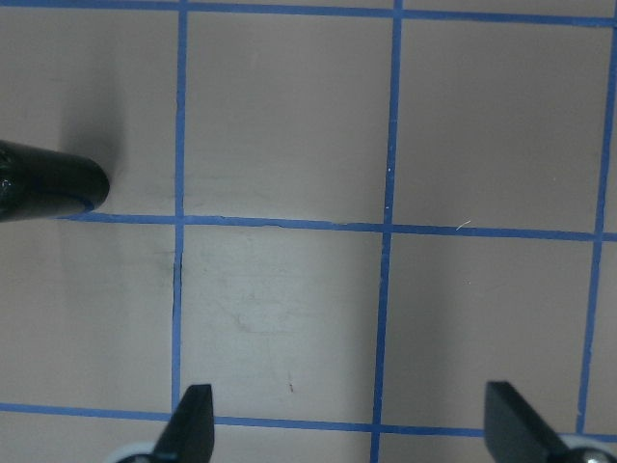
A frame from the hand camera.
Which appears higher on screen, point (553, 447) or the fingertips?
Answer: The fingertips
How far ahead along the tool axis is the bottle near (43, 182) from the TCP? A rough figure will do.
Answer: 10 in
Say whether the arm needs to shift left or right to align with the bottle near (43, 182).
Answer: Left
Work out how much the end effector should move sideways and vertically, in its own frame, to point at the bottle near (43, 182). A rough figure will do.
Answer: Left: 10 in / up: 3 in
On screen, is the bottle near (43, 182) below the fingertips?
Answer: No
